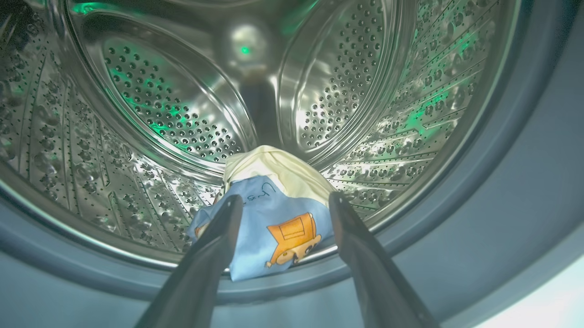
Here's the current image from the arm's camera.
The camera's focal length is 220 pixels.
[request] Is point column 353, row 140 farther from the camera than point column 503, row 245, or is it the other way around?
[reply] That's point column 353, row 140.
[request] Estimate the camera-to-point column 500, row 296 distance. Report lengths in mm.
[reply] The camera is 108 millimetres from point column 500, row 296.
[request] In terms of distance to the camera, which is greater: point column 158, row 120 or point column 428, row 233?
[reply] The farther one is point column 158, row 120.
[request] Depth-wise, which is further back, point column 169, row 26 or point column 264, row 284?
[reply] Point column 169, row 26, I'd say.
